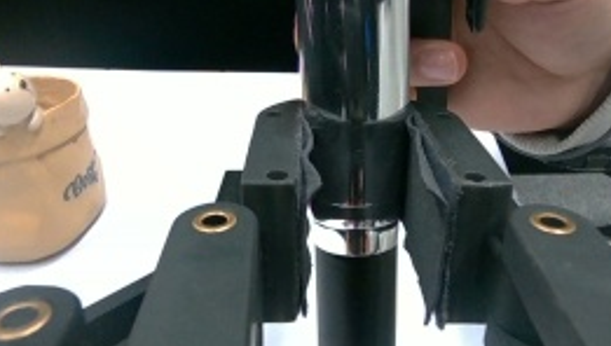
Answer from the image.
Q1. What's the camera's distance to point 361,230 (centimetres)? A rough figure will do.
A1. Estimated at 10 cm.

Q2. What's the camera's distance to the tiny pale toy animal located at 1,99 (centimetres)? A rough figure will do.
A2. Estimated at 22 cm.

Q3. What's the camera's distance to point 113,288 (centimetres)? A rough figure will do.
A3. Estimated at 25 cm.

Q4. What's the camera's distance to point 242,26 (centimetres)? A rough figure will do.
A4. Estimated at 86 cm.

